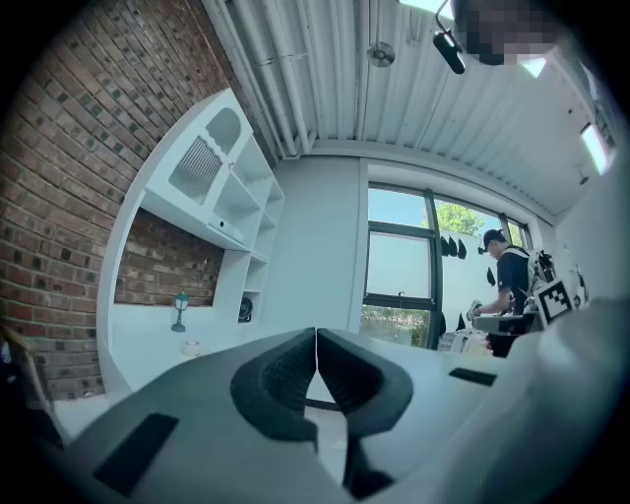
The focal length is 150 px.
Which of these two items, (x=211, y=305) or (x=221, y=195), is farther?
(x=211, y=305)

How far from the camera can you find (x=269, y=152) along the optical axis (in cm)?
160.0

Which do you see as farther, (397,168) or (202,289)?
(397,168)

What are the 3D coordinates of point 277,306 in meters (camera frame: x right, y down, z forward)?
(-0.327, 0.483, 1.268)

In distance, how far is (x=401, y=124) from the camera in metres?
1.299

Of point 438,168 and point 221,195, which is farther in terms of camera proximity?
point 438,168

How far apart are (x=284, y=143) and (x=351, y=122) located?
2.819ft

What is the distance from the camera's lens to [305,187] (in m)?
1.624

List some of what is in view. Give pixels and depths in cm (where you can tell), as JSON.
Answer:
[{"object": "person", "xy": [512, 281]}, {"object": "fan", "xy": [243, 310], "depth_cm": 98.6}]

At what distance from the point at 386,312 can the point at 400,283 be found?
14.53 inches

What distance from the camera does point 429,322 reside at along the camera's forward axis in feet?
4.637

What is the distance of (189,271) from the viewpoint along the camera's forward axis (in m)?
0.805

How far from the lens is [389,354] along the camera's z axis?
6.4cm

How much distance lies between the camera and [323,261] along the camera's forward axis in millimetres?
1358

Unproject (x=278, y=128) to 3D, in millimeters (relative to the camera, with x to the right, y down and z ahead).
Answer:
(-378, -1321, 1290)

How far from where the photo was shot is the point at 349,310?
1.226 metres

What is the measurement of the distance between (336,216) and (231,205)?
96.6 cm

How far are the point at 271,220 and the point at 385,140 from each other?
1.801 metres
